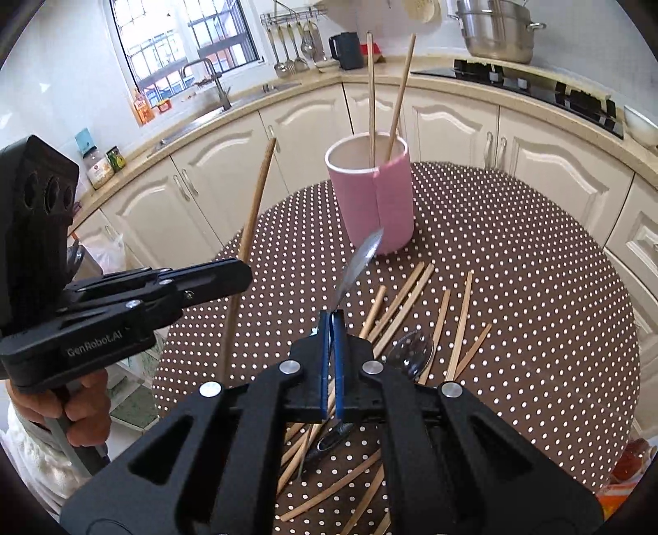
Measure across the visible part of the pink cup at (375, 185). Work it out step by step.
Real size ≈ 13.2 cm
Edge pixels: (360, 133), (395, 250)
Apparent size = √((395 − 360)² + (250 − 133)²) = 122 px
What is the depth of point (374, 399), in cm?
7.0
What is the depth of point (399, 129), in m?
0.91
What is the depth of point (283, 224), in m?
0.36
